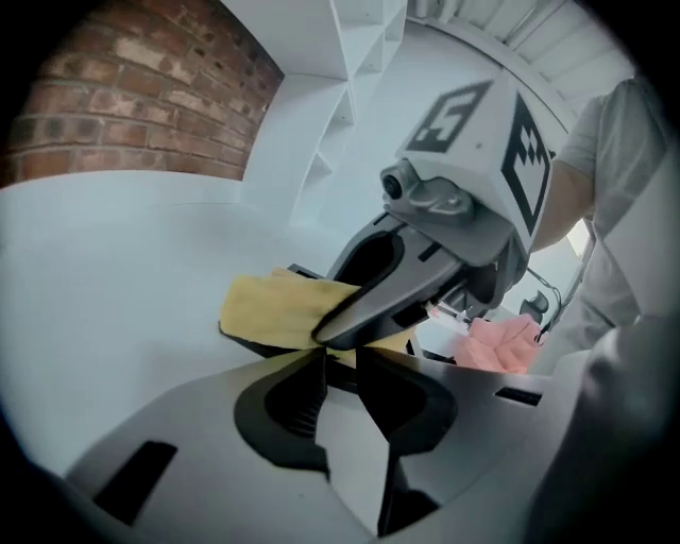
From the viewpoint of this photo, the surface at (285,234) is 0.394 metres away.
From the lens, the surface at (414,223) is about 0.108 metres away.
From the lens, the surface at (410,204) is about 0.106 metres away.
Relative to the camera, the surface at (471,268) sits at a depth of 0.076 metres.
